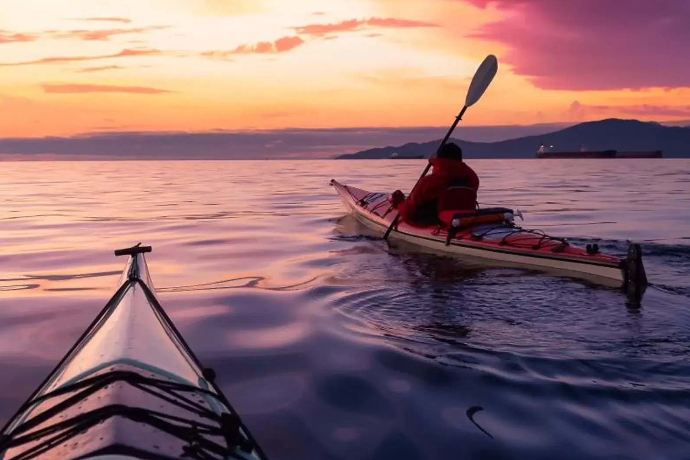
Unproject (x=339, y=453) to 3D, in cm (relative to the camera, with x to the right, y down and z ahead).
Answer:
(-4, 143, 447)

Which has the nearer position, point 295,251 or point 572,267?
point 572,267

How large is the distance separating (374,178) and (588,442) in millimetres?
51398

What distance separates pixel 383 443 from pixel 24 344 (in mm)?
4099

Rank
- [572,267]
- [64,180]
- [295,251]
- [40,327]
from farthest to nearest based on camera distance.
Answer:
[64,180]
[295,251]
[572,267]
[40,327]

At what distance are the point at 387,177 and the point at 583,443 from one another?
52.6 metres

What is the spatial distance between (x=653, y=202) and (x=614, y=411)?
23550mm

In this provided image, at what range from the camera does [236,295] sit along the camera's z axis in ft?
30.6

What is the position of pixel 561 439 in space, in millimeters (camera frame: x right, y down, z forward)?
(1425, 1383, 4697)

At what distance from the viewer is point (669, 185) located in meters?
39.8

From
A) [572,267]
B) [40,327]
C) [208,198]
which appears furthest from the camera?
[208,198]

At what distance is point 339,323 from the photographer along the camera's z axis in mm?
7796

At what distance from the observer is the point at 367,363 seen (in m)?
6.36

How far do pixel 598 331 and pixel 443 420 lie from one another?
315 centimetres

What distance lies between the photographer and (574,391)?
5613 millimetres

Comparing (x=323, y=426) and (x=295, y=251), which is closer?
(x=323, y=426)

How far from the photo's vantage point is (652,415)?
16.9ft

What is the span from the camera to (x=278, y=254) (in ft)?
43.0

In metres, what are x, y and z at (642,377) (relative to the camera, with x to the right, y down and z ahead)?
(2.49, 1.23, 5.97)

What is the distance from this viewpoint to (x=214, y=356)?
6.47m

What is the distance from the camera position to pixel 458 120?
1560cm

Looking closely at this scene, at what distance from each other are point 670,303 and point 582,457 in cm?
508
